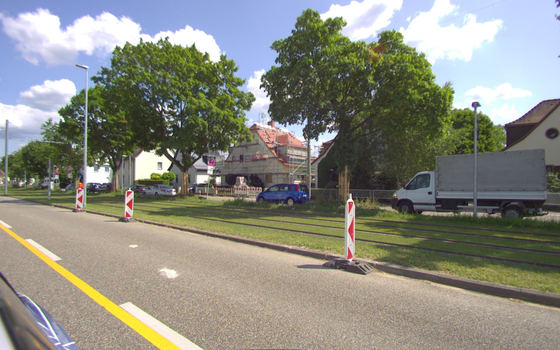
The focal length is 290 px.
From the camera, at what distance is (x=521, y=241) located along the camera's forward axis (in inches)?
305

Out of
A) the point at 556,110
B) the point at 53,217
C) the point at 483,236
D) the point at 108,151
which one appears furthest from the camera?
the point at 108,151

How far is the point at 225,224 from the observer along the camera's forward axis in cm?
1092

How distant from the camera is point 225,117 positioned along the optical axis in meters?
25.6

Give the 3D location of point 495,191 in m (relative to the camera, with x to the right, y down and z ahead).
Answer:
(8.92, 0.67, 11.83)

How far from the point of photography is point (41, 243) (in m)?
6.85

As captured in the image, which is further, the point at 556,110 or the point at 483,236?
the point at 556,110

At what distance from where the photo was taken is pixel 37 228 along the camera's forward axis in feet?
30.1

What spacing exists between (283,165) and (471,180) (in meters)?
25.9

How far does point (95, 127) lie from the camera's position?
38.8 meters

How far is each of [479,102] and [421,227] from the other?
5640 mm

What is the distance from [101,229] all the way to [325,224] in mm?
7628

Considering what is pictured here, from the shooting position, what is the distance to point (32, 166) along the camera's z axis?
64.3 metres

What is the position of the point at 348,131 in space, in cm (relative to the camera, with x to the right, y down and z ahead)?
(414, -231, 1645)

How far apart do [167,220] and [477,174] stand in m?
12.2

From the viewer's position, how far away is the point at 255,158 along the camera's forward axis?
3915cm

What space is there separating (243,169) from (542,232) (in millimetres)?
34817

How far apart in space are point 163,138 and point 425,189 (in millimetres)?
21508

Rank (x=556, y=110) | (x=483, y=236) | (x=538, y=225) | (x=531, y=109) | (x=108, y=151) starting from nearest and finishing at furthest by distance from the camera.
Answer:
(x=483, y=236) → (x=538, y=225) → (x=556, y=110) → (x=531, y=109) → (x=108, y=151)

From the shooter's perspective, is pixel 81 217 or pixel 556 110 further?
pixel 556 110

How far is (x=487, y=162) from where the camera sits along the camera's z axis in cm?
1208

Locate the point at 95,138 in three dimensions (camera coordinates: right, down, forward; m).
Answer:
(-23.77, -4.63, 38.43)
